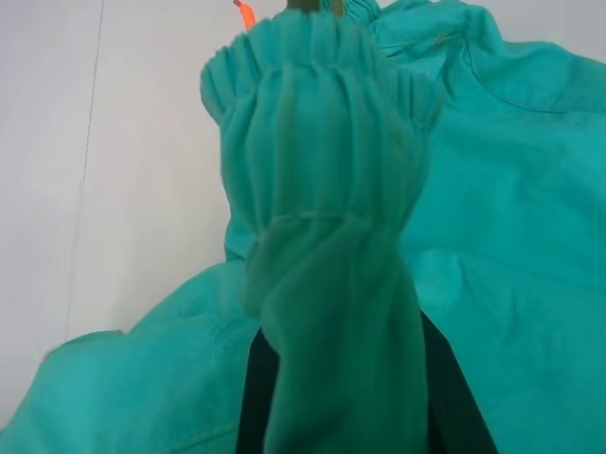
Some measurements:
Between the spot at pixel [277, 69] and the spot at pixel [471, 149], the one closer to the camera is the spot at pixel [277, 69].
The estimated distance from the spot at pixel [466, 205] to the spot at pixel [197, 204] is 15.4cm.
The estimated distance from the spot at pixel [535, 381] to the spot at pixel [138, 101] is 30.1cm.
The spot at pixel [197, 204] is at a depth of 23.4cm.
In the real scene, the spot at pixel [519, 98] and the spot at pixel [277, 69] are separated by 16.2cm, point to point.
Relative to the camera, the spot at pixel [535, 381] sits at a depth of 13.1cm.
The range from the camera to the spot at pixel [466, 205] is 16.8cm.
